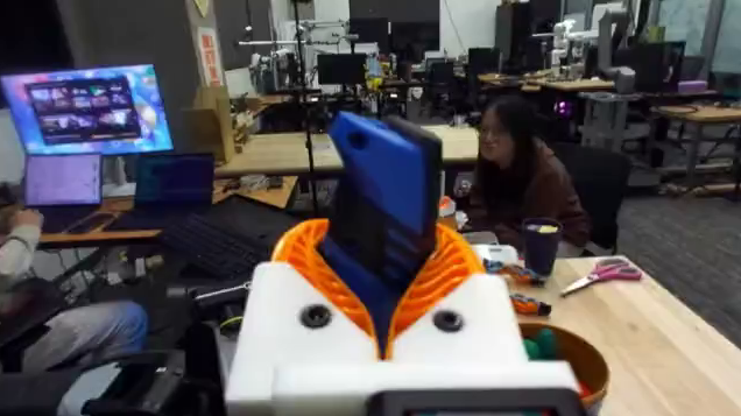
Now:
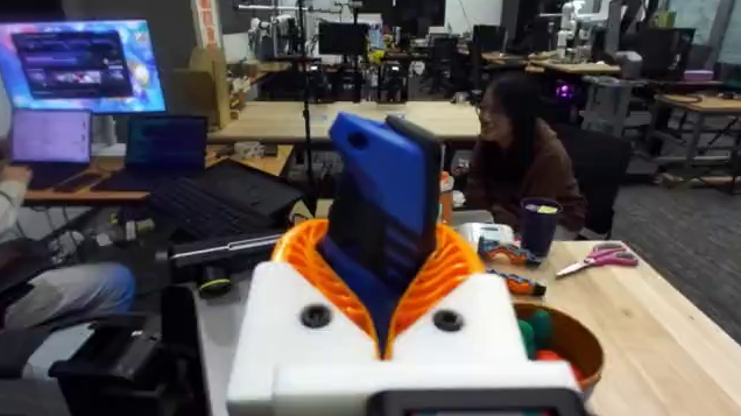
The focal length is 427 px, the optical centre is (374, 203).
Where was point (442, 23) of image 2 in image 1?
[437, 48]
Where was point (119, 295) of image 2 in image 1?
[132, 332]
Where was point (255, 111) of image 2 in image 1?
[259, 144]
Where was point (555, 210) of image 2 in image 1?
[555, 229]
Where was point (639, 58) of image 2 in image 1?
[632, 73]
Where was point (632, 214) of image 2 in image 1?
[638, 227]
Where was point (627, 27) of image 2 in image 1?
[618, 43]
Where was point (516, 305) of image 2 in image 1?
[521, 324]
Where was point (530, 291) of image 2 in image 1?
[535, 311]
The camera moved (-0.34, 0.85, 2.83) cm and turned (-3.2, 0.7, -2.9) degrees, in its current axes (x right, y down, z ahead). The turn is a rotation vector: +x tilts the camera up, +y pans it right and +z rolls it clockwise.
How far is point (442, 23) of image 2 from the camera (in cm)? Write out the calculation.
In image 1: (437, 48)
Lens distortion: small
Corrected for the turn = (437, 48) rotated by (3.2, -0.7, 2.9) degrees = (442, 24)
Parallax in y = 24 − 23 = 1 px, too small to triangulate
Depth by eye ≈ 563.8 cm
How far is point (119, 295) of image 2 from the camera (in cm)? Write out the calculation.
In image 1: (132, 332)
Lens distortion: small
Corrected for the turn = (132, 332) rotated by (3.2, -0.7, 2.9) degrees = (123, 295)
Parallax in x = 123 − 119 = 4 px, too small to triangulate
Depth by eye ≈ 154.8 cm
